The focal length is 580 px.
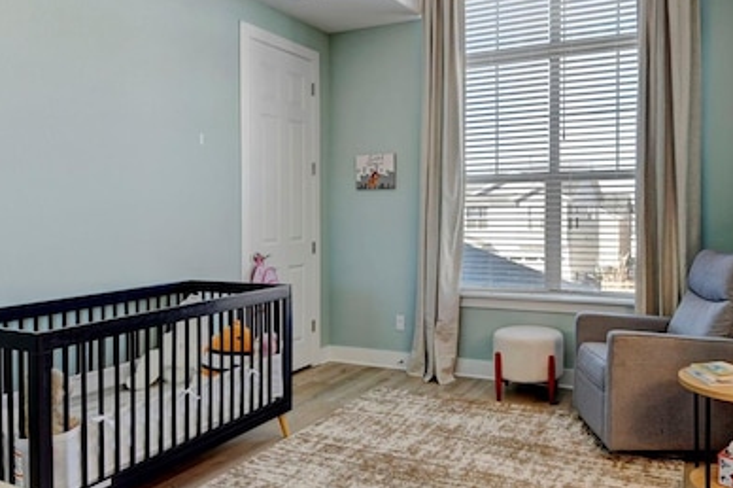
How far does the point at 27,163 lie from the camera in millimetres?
2864

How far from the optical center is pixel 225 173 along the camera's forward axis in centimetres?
388

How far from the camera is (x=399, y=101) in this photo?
176 inches

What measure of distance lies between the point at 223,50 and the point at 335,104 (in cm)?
117

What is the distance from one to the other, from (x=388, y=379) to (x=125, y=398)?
2.04m

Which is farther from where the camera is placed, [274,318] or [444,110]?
[444,110]

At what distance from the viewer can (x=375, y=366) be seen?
15.2 feet

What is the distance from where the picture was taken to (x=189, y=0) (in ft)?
11.7

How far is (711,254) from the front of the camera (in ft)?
9.78

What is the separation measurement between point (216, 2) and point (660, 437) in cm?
356

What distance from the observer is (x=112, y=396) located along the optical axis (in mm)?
2784

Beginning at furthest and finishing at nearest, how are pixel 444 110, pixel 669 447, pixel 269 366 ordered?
pixel 444 110, pixel 269 366, pixel 669 447

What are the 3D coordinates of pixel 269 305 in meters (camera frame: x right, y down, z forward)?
(-0.48, 0.32, 3.12)

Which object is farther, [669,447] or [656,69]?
[656,69]

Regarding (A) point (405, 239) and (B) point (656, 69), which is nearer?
(B) point (656, 69)

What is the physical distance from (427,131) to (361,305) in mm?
1496

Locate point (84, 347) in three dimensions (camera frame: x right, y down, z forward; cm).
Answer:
(-98, 36, 222)

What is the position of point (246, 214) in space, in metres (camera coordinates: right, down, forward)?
(-0.78, -0.20, 4.05)

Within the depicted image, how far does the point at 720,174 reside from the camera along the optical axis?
328 centimetres

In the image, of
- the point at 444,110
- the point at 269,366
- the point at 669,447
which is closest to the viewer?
the point at 669,447

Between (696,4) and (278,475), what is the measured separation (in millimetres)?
3490

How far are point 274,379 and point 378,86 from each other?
2476mm

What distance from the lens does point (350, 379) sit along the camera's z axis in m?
4.31
